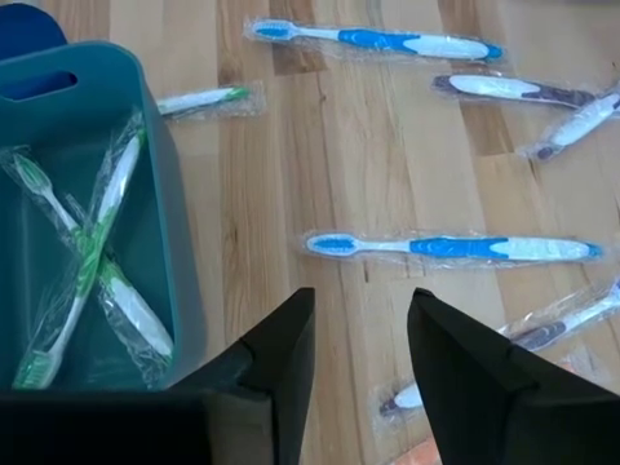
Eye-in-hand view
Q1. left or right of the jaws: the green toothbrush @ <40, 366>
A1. left

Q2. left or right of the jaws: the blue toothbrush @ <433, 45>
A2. right

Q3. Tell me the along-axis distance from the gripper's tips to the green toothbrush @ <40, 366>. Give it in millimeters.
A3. around 108 mm

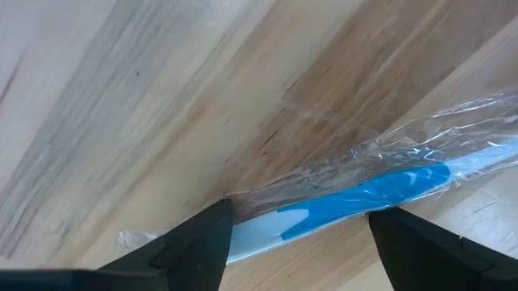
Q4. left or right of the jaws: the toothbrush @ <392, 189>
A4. right

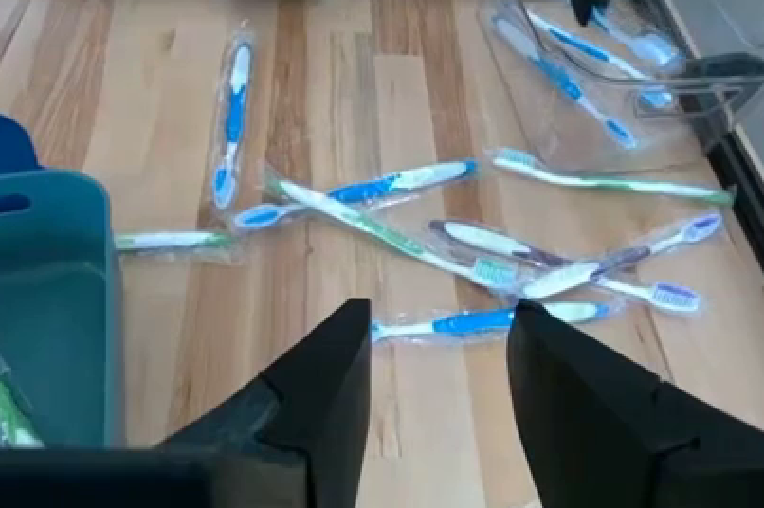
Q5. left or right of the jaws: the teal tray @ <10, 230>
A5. left

